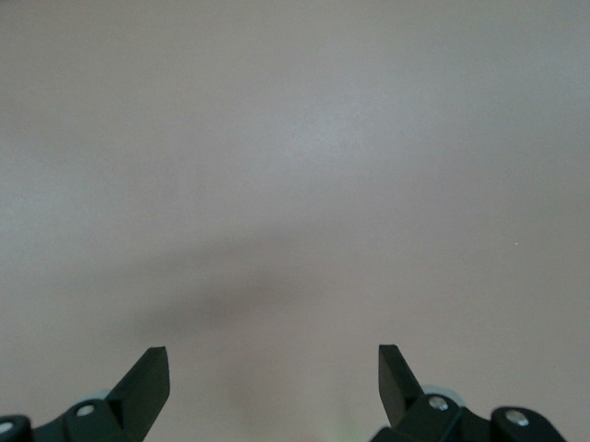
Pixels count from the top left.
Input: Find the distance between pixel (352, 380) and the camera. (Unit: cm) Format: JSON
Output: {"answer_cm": 67}
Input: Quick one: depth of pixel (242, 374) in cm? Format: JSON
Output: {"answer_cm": 67}
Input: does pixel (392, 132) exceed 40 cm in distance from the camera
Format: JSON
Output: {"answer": true}
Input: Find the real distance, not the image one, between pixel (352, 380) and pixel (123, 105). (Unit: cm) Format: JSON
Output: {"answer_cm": 64}
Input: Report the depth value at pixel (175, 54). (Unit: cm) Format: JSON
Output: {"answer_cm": 59}
